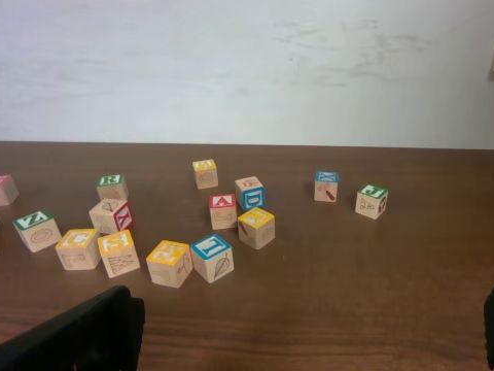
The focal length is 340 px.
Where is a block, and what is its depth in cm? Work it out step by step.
Location: (169, 259)
Endpoints: (147, 259), (193, 268)
Size in pixels = √((193 - 147)² + (268 - 259)²) = 47 px
Physical size ≈ 4.4 cm
Depth = focal length · physical size / size in pixels = 340 · 4.4 / 47 = 31.8 cm
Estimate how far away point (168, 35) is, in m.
0.542
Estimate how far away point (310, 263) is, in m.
0.357
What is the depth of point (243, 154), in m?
0.602
